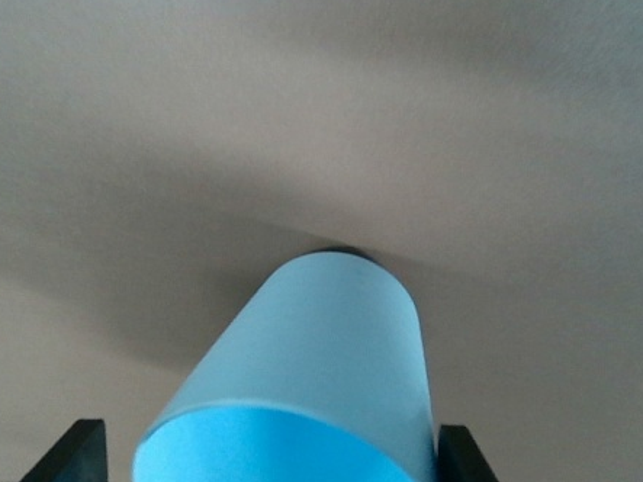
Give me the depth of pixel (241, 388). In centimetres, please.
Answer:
12.2 cm
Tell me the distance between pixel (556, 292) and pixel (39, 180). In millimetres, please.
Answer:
180 mm
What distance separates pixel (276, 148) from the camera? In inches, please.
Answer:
6.9 in
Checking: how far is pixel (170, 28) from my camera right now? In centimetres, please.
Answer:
16.0 cm
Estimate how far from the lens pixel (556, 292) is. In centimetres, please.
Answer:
19.3 cm
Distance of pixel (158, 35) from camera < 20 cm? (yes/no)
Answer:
Yes
